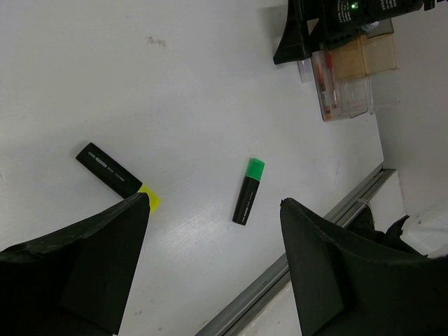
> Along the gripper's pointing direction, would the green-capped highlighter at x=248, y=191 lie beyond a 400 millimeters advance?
No.
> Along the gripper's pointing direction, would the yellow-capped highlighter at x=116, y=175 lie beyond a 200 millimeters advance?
No.
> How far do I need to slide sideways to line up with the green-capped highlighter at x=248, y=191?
Right 42 millimeters.
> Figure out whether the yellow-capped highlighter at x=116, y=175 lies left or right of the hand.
Left.
